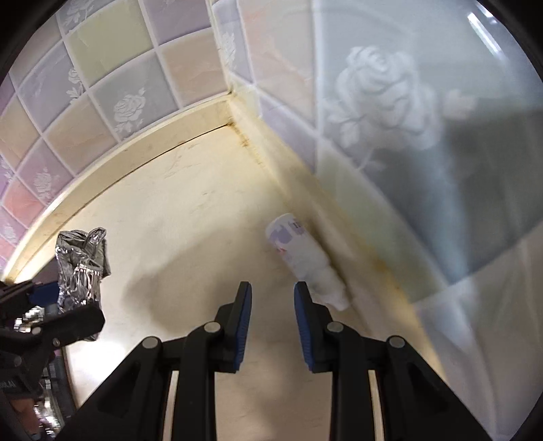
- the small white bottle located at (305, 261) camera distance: 5.1 in
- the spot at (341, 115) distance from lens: 3.2 in
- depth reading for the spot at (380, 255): 4.0 in
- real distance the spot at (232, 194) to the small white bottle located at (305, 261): 4.3 in
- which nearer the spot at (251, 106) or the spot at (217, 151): the spot at (251, 106)
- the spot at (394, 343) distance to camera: 2.4 in
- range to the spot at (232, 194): 7.9 in
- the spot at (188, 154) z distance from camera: 9.8 in
